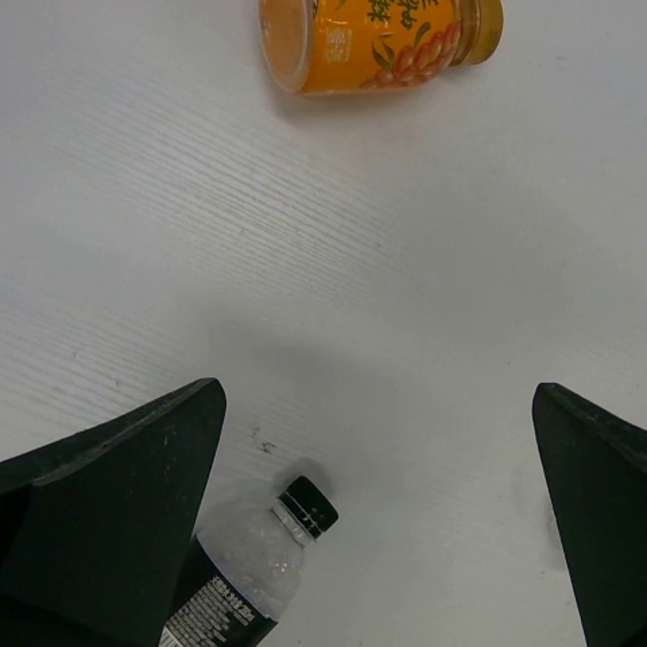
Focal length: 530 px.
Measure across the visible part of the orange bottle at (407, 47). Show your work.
True size ≈ 11.9 cm
Edges: (263, 47), (495, 47)
Apparent size = 495 − 263 = 232 px
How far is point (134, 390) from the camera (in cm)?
27.0
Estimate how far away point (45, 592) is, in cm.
7.6
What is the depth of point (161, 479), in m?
0.112
